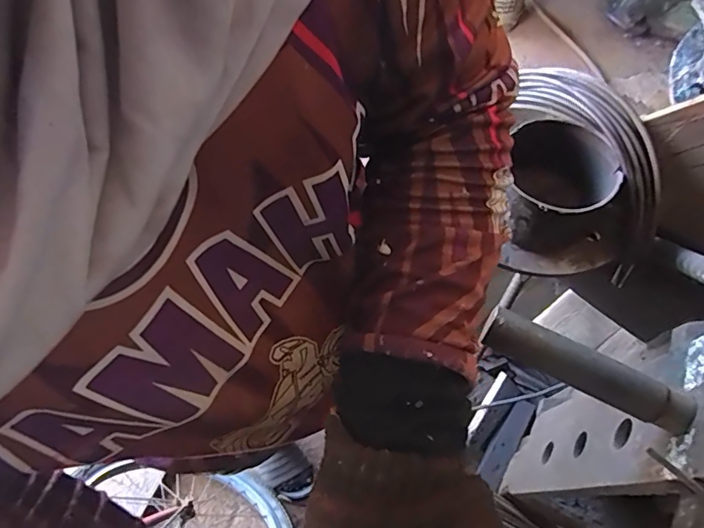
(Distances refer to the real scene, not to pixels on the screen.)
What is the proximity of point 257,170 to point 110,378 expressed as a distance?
4.55 inches

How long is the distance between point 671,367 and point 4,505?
513mm

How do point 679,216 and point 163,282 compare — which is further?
point 679,216

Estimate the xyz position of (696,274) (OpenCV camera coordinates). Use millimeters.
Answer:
(299, 9, 456)

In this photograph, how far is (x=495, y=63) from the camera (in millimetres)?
290

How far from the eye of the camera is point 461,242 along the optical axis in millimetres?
286

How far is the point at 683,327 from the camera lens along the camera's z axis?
0.46 meters

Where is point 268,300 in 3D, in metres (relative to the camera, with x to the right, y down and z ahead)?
(-0.050, 0.022, 0.294)

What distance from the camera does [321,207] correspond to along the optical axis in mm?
260

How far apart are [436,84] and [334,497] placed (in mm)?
217

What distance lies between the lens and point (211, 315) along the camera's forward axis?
0.26m

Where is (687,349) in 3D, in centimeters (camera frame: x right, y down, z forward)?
(28.0, 7.2, 43.8)

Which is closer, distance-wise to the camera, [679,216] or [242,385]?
[242,385]

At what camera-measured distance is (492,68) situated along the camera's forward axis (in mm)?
286

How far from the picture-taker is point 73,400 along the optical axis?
0.709ft

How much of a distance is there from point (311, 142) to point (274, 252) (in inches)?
3.04

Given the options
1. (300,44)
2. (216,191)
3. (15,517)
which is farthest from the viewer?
(15,517)

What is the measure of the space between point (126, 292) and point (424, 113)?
0.18m

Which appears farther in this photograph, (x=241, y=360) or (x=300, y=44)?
(x=241, y=360)

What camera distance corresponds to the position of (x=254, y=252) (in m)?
0.27

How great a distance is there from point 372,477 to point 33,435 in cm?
15.9

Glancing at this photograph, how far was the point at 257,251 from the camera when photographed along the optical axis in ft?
0.88

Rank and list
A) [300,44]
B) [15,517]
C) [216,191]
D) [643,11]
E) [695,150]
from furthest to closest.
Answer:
[643,11], [695,150], [15,517], [216,191], [300,44]
